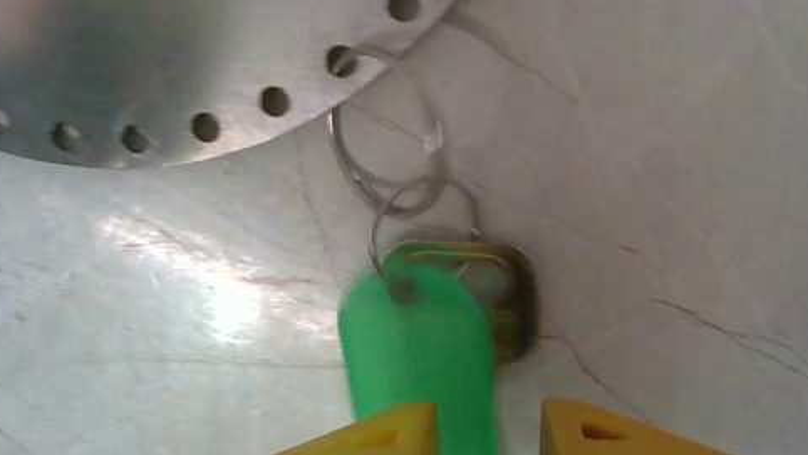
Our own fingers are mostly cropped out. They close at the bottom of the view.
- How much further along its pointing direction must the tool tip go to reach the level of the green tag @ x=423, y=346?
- about 0.8 centimetres
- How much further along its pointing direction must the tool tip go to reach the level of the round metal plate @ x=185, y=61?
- about 2.6 centimetres
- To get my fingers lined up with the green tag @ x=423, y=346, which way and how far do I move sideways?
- left: 0.9 centimetres
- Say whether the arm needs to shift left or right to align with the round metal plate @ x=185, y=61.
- left
